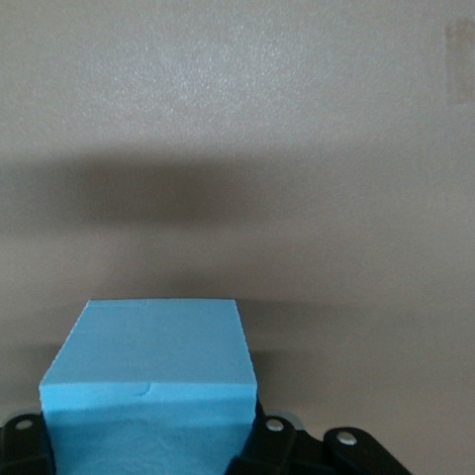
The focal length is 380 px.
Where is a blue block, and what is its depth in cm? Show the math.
Location: (148, 386)
Edge pixels: (40, 386), (256, 386)
Apparent span = 256 - 40 = 216 px
Actual span ~ 6.4 cm
Distance from the camera = focal length * actual span / apparent span = 380 * 6.4 / 216 = 11.3 cm
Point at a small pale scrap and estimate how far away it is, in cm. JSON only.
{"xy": [470, 37], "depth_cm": 13.5}
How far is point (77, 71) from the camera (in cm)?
13.7
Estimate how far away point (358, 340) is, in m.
0.17
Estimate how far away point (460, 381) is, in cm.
17.2
